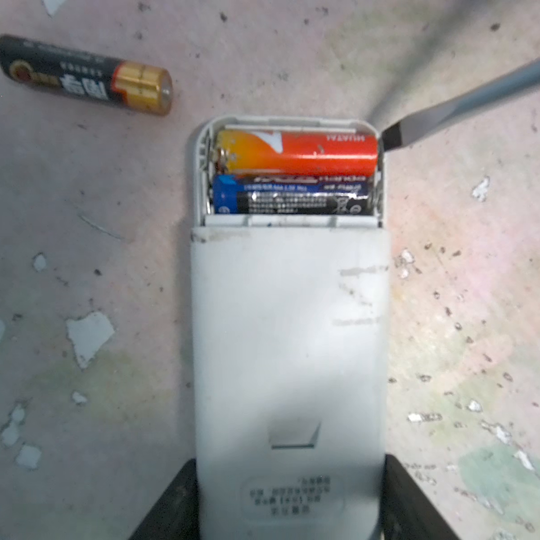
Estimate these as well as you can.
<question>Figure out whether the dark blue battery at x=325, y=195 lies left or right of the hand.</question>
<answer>right</answer>
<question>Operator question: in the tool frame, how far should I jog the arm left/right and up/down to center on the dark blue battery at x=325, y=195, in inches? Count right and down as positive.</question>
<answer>0.4, -2.9</answer>
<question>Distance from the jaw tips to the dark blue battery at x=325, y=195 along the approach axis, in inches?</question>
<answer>0.9</answer>
